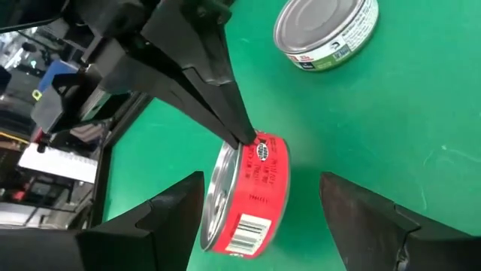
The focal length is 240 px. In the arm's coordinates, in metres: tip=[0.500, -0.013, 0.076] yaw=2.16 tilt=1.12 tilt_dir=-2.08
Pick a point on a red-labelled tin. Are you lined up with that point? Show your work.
Red-labelled tin: pixel (255, 197)
Going straight down, the gripper lands at: (341, 215)
Gap right in the picture ≈ -0.015 m
Gap up in the picture ≈ -0.002 m
Picture right, in the arm's axes = (cos(yaw), sin(yaw)) = (cos(2.16), sin(2.16)) = (-0.556, 0.831)
Picture up, in the arm's axes = (-sin(yaw), cos(yaw)) = (-0.831, -0.556)
Move = gap right × picture right + gap up × picture up = -0.015 × (-0.556, 0.831) + (-0.002) × (-0.831, -0.556) = (0.010, -0.011) m
New position = tip + move = (0.500, -0.013) + (0.010, -0.011) = (0.510, -0.024) m
Distance to move = √(0.010² + (-0.011)²) = 0.015 m
Lined up (within 0.02 m)? 0.015 < 0.02, so yes
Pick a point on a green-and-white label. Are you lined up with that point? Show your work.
Green-and-white label: pixel (341, 49)
Going straight down, the gripper lands at: (341, 215)
Gap right in the picture ≈ 0.036 m
Gap up in the picture ≈ 0.118 m
Picture right, in the arm's axes = (cos(yaw), sin(yaw)) = (cos(2.16), sin(2.16)) = (-0.556, 0.831)
Picture up, in the arm's axes = (-sin(yaw), cos(yaw)) = (-0.831, -0.556)
Move = gap right × picture right + gap up × picture up = 0.036 × (-0.556, 0.831) + 0.118 × (-0.831, -0.556) = (-0.118, -0.036) m
New position = tip + move = (0.500, -0.013) + (-0.118, -0.036) = (0.382, -0.049) m
Distance to move = √((-0.118)² + (-0.036)²) = 0.123 m
Lined up (within 0.02 m)? 0.123 ≥ 0.02, so no
